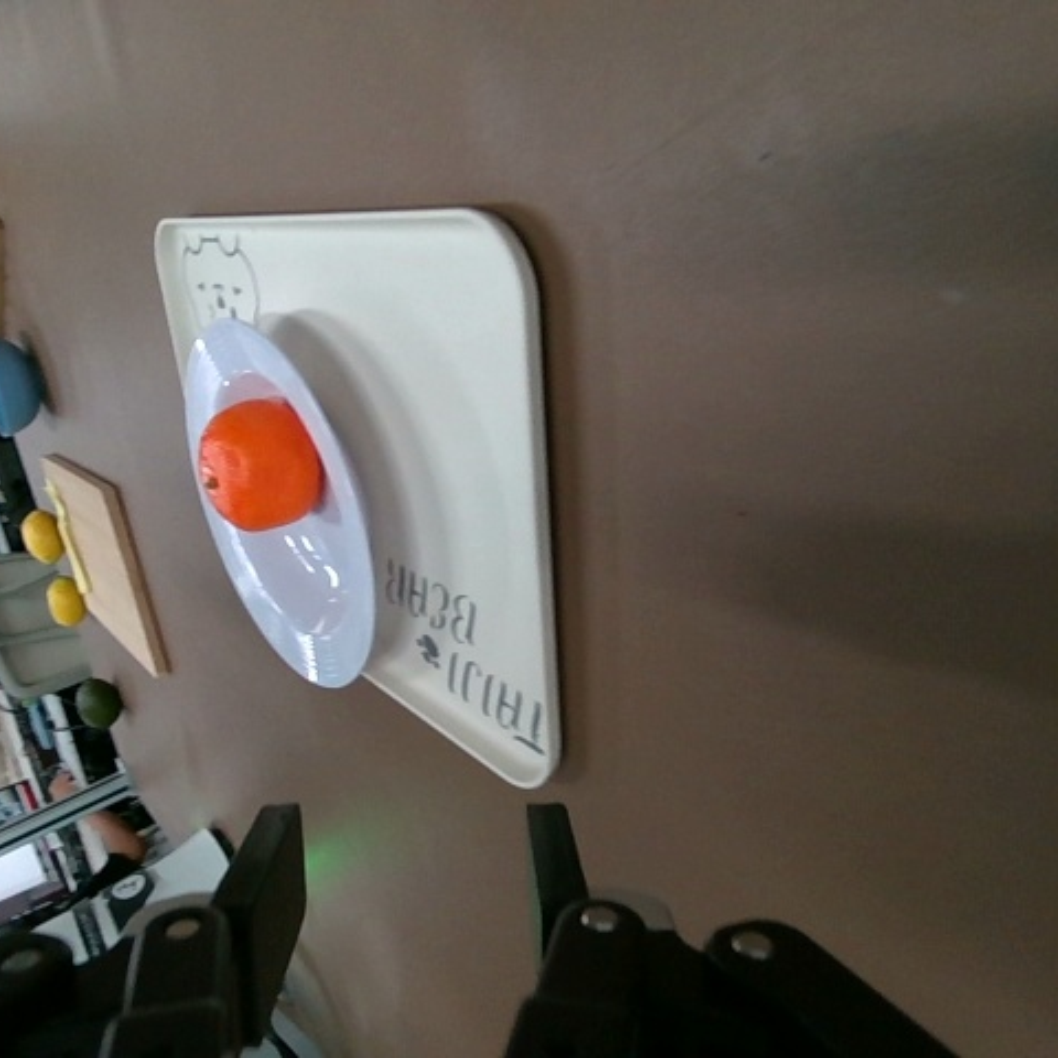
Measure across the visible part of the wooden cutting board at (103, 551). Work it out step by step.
Real size ~ 25.3 cm
Edge pixels: (76, 466), (139, 661)
Apparent size = sqrt((139 - 76)**2 + (661 - 466)**2) = 205 px
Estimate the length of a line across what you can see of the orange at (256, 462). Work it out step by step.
Real size ~ 7.1 cm
Edge pixels: (229, 409), (287, 523)
Apparent size = sqrt((287 - 229)**2 + (523 - 409)**2) = 128 px
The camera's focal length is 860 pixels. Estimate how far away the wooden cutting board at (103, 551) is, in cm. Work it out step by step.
Depth = focal length * real size / apparent size = 860 * 25.3 / 205 = 106.1 cm
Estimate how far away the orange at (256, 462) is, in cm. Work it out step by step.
Depth = focal length * real size / apparent size = 860 * 7.1 / 128 = 47.7 cm
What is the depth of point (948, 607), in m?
0.226
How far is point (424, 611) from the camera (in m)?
0.460
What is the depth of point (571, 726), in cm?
38.4
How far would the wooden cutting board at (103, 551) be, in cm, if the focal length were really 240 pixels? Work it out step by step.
Depth = focal length * real size / apparent size = 240 * 25.3 / 205 = 29.6 cm
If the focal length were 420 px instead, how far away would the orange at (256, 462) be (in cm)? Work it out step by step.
Depth = focal length * real size / apparent size = 420 * 7.1 / 128 = 23.3 cm
